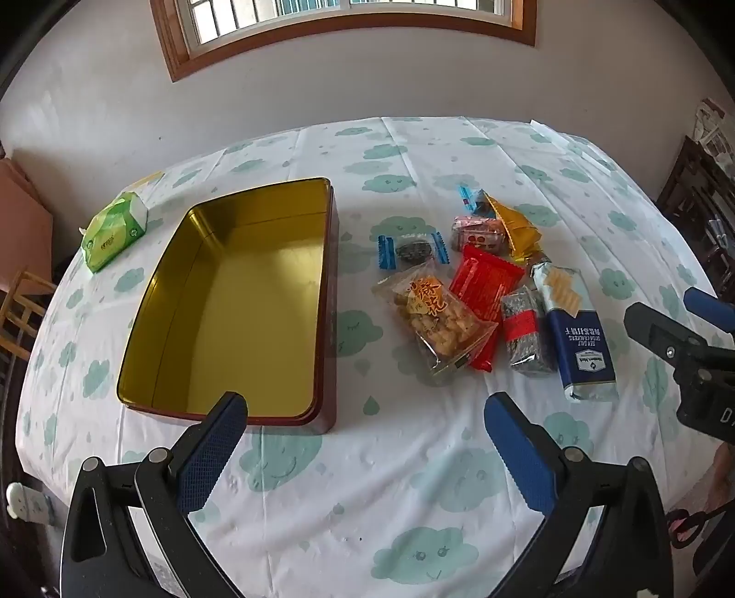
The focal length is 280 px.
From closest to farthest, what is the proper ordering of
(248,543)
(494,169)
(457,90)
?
(248,543) < (494,169) < (457,90)

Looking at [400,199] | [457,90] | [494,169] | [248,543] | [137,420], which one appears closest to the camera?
[248,543]

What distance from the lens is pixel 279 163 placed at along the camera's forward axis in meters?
0.398

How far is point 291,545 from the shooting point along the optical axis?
139mm

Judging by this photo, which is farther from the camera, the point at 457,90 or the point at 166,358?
the point at 457,90

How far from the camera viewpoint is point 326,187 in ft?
0.860

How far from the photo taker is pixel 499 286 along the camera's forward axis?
221 mm

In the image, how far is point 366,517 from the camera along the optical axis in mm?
149

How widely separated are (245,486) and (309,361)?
0.110 m

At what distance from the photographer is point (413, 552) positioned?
13.2cm

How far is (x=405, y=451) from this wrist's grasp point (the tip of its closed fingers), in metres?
0.076

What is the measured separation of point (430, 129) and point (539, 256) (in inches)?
14.02

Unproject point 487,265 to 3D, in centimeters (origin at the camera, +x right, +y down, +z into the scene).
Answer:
(10.8, -4.2, 23.4)

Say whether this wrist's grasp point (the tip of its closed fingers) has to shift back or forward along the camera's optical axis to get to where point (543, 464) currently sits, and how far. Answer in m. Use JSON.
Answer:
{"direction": "back", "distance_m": 0.071}

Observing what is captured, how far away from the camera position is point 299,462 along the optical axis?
0.567 ft

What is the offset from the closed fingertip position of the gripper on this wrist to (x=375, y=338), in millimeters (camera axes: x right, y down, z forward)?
(8, -15, 90)

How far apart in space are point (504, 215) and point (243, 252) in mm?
271

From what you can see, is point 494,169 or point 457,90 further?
point 457,90

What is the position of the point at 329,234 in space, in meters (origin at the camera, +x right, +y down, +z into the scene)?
(-0.029, -0.061, 0.217)

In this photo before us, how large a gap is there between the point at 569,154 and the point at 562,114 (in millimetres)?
971

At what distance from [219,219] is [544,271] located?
0.342 meters

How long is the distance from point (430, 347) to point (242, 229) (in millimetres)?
257

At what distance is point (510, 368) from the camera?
0.195 m

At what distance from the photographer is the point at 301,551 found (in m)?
0.136

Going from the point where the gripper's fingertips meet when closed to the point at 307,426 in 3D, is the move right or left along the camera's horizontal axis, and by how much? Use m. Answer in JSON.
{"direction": "left", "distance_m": 0.034}

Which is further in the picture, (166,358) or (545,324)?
(166,358)

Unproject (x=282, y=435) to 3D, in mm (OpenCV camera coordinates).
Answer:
(-59, 88, 184)
